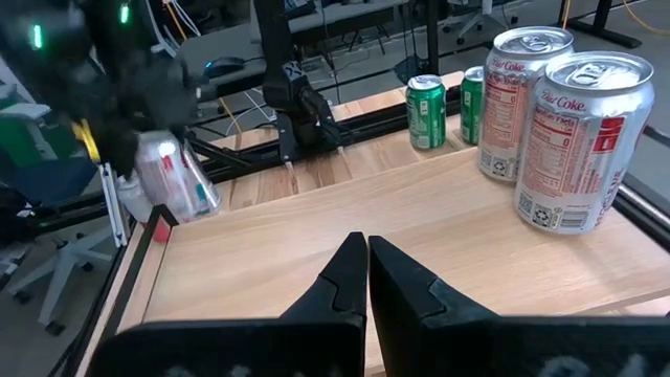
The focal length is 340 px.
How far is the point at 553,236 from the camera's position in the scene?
0.266 meters

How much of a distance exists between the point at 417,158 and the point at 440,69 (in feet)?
7.961

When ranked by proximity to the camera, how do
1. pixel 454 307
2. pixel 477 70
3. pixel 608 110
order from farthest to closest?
pixel 477 70 → pixel 608 110 → pixel 454 307

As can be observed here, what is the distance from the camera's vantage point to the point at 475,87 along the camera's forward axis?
1.752 feet

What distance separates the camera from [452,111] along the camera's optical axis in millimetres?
696

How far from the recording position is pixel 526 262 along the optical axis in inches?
9.98

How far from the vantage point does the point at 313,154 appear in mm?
675

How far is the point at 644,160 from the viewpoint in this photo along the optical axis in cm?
162.4

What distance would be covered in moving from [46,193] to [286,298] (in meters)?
1.654

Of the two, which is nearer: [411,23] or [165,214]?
[165,214]

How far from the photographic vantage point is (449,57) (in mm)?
2922

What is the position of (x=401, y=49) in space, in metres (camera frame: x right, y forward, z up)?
(0.572, 3.229, 1.324)

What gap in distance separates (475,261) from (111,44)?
17.59 inches

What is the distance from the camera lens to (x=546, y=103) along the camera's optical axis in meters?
0.212

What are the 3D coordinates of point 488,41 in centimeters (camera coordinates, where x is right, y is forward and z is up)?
(129.8, 297.8, 130.0)

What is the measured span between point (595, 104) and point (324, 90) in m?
2.792

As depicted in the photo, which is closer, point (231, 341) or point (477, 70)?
point (231, 341)

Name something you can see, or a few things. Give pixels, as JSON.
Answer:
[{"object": "silver can", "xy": [173, 173]}]
